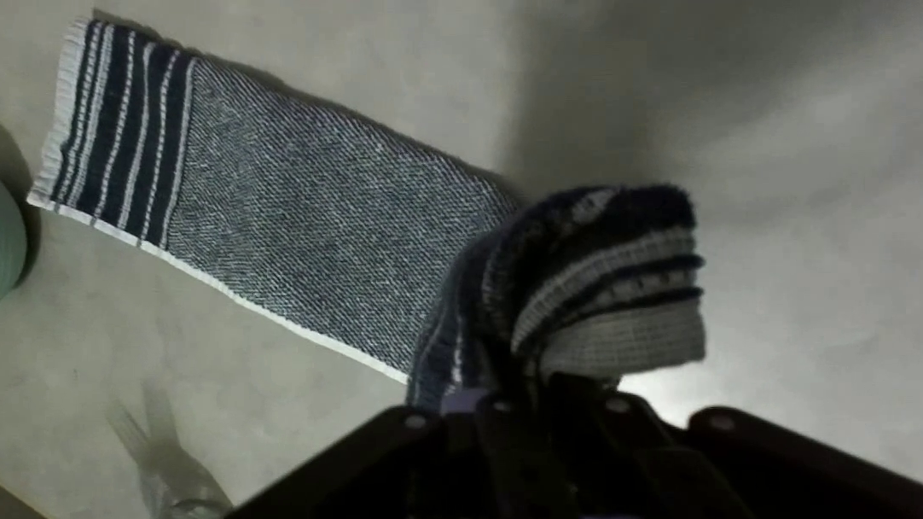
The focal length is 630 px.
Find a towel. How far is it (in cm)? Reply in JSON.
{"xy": [314, 214], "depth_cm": 43.0}
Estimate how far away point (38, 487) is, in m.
0.606
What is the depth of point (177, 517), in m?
0.534
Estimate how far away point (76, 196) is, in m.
0.485
